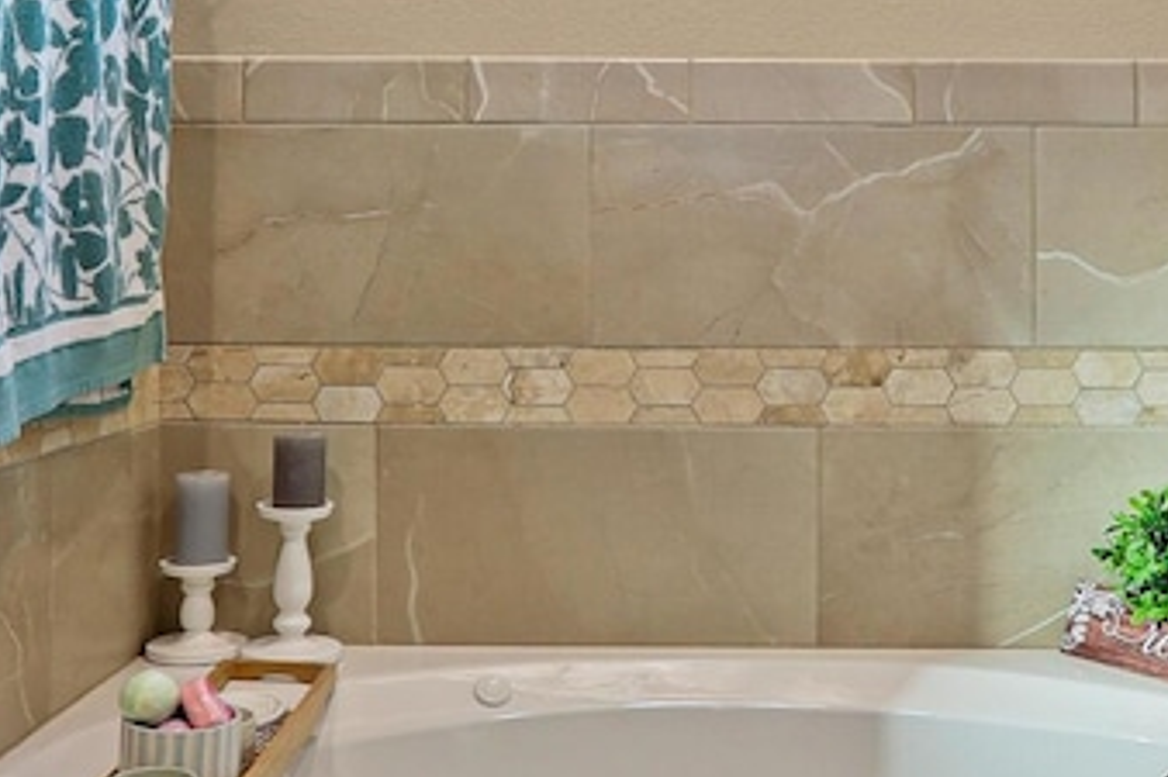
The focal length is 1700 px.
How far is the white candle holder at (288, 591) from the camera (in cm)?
220.9
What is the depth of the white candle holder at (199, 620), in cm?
217.4
